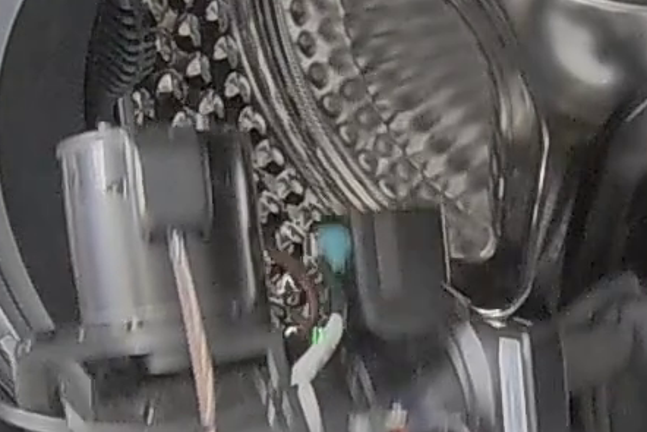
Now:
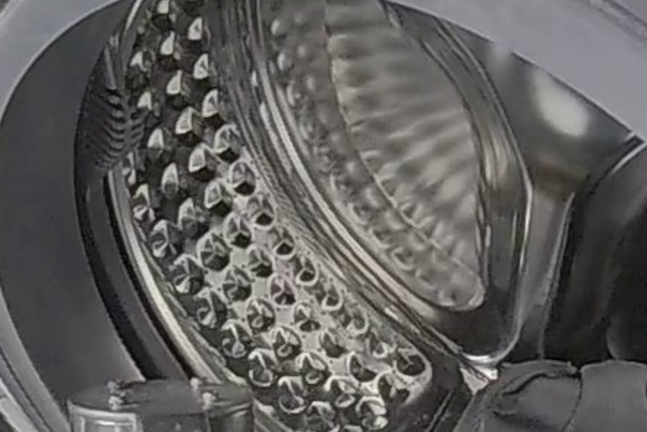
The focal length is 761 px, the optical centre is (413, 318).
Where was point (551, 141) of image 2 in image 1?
[568, 89]
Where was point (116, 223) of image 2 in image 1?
hidden
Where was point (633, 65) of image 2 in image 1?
out of view
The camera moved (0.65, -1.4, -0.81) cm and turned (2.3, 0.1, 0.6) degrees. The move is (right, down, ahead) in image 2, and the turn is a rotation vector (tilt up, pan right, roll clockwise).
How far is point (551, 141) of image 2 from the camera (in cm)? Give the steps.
Match in image 1: (568, 89)
Lens distortion: too large to triangulate
Depth by eye ≈ 45.1 cm
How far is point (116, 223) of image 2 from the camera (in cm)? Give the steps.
Match in image 1: hidden, so can't triangulate
Depth by eye ≈ 31.8 cm
